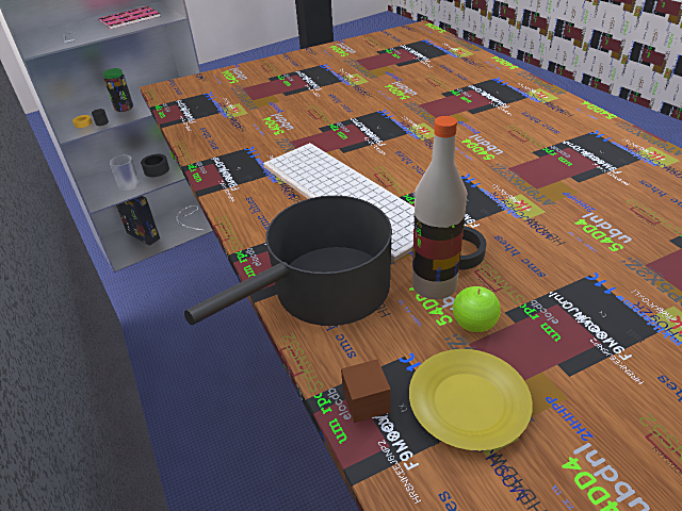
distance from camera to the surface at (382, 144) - 132 centimetres
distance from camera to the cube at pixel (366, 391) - 73 centimetres
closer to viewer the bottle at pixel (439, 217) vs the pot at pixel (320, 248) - the bottle
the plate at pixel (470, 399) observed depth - 77 centimetres
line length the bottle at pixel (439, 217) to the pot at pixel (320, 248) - 29 centimetres
